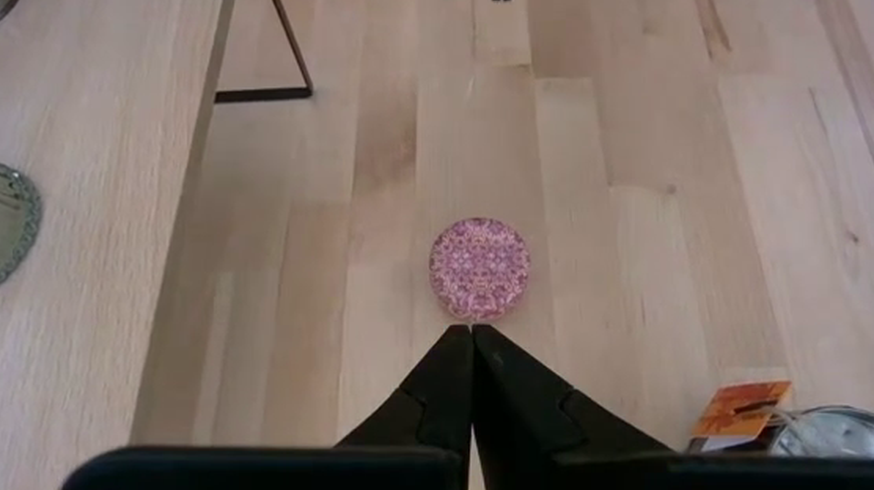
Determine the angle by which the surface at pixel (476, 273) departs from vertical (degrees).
87 deg
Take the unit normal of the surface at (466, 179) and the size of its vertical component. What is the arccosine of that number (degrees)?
0 deg
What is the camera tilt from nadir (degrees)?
23 deg
